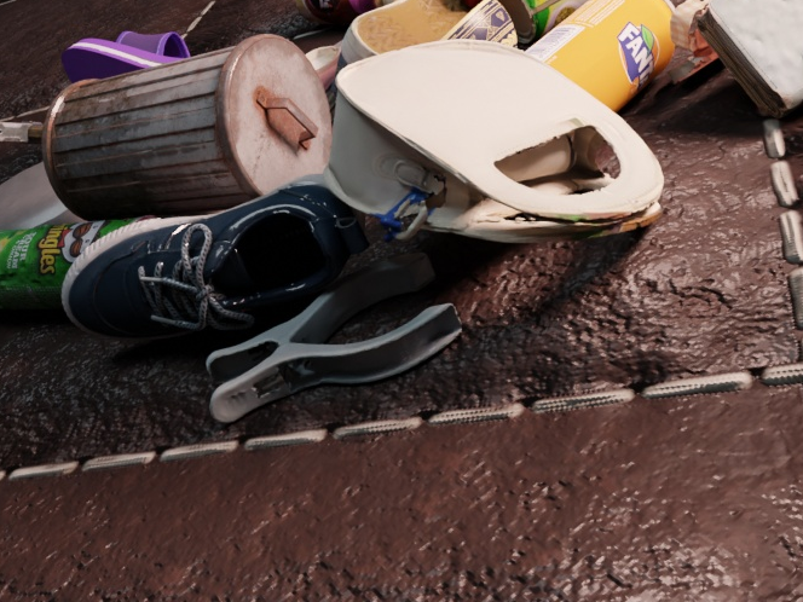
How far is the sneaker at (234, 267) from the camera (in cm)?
74.9
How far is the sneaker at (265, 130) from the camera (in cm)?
100.1
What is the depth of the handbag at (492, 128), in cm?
71.3
